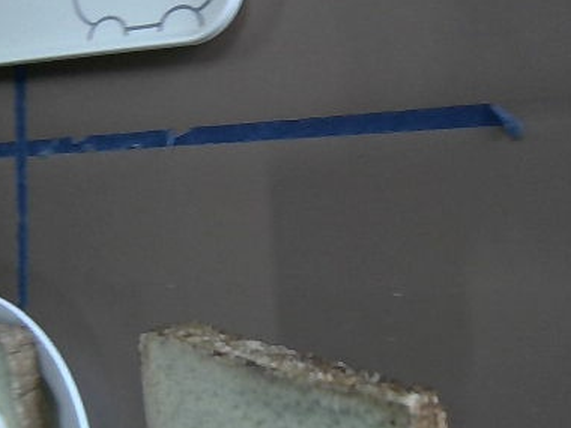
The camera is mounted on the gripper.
1. Depth to the point at (529,293), please.
29.0 centimeters.
2. Give the depth of the point at (388,5) relative to the camera.
32.7 centimeters.
3. Relative to the camera, is the point at (445,191) farther off than the point at (48,325)? Answer yes or no.
No.
4. Find the distance between the point at (157,311) and the camera.
39.7 centimeters.
5. Report the point-to-point distance between the point at (388,5) and the point at (48,325).
28.2 centimeters.
6. Estimate how far from the lens the point at (553,301) is.
28.5 centimeters.
